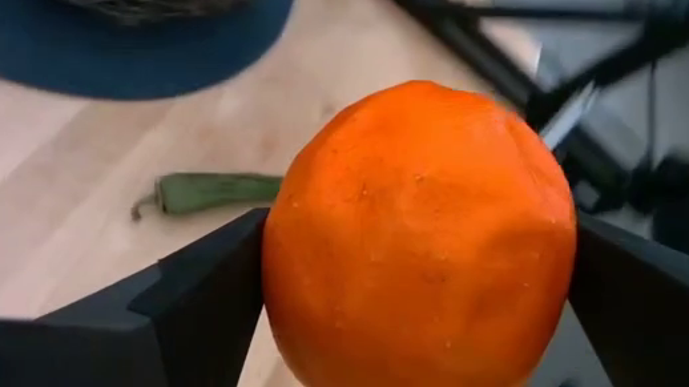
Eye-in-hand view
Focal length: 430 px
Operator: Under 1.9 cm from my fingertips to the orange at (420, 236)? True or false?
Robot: false
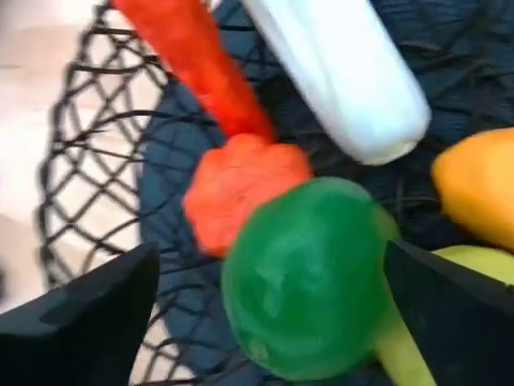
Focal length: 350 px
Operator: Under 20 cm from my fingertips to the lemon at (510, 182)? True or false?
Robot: true
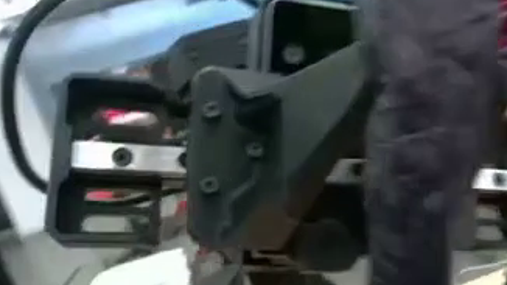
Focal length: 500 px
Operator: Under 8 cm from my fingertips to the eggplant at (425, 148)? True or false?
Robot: true
